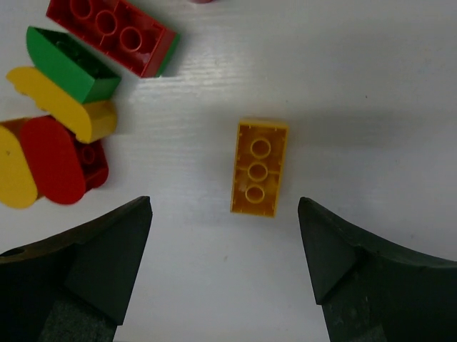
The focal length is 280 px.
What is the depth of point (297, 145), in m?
0.199
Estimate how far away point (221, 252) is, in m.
0.235
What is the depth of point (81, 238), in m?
0.089
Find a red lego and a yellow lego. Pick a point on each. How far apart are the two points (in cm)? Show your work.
Red lego: pixel (67, 167), depth: about 18.9 cm
Yellow lego: pixel (262, 139), depth: about 17.8 cm
Difference in the image plane: about 13.3 cm
Depth difference = 18.9 - 17.8 = 1.1 cm
Total distance = sqrt(difference in the image plane^2 + depth difference^2) = sqrt(13.3^2 + 1.1^2) = 13.3 cm
